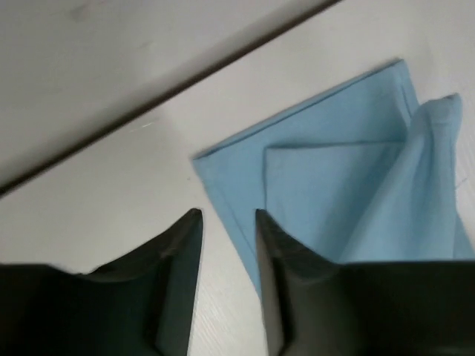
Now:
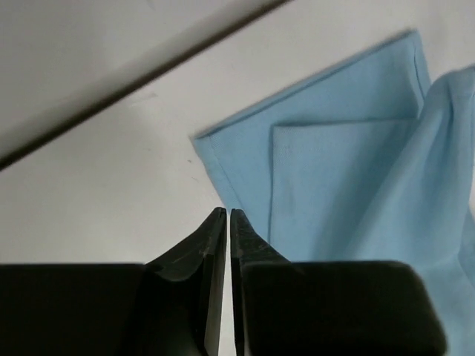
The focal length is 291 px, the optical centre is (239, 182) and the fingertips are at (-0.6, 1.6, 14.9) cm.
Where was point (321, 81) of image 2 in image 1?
[312, 107]
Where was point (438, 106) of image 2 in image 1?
[418, 132]
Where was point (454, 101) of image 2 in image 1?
[433, 128]
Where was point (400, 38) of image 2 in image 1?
[387, 67]
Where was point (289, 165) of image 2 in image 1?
[282, 184]
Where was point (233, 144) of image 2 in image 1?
[229, 164]
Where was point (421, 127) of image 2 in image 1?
[405, 150]
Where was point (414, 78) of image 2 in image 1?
[402, 104]
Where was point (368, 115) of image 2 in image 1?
[359, 138]
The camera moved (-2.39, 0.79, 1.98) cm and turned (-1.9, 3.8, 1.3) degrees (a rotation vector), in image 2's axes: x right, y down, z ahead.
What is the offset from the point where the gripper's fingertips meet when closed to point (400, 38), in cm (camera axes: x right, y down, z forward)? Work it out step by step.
Same point in image 1: (387, 67)
Lens distortion: small
Without the rotation = (387, 67) rotated by (1.9, -3.8, -1.3) degrees = (363, 56)
Parallax in x = 363 - 400 = -37 px
Pixels from centre = 363 - 239 = 124 px
Depth = (focal length × move right - pixels from centre × move ahead) / parallax = (291 × (-2.39) - 124 × 1.98) / (-37) = (-695.49 - 245.52) / (-37) = -941.01 / (-37) = 25.4 cm
Right of the camera ≈ 14.2 cm
Down from the camera ≈ -12.7 cm
Offset = (right, down, depth) - fingertips = (14.2, -12.7, 25.4) - (-0.6, 1.6, 14.9) = (14.8, -14.3, 10.5) cm
Between the fingers? no
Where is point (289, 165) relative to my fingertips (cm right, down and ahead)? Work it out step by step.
Same point in image 1: (282, 184)
Lens distortion: small
Without the rotation = (282, 184) rotated by (1.9, -3.8, -1.3) degrees = (262, 174)
Parallax in x = 262 - 289 = -27 px
Pixels from centre = 262 - 239 = 23 px
Depth = (focal length × move right - pixels from centre × move ahead) / parallax = (291 × (-2.39) - 23 × 1.98) / (-27) = (-695.49 - 45.54) / (-27) = -741.03 / (-27) = 27.4 cm
Right of the camera = (x - centre x) × depth / focal length = (289 - 239) × 27.4 / 291 = 4.7 cm
Down from the camera = (y - centre y) × depth / focal length = (165 - 182) × 27.4 / 291 = -1.6 cm
Offset = (right, down, depth) - fingertips = (4.7, -1.6, 27.4) - (-0.6, 1.6, 14.9) = (5.3, -3.2, 12.5) cm
Between the fingers? no
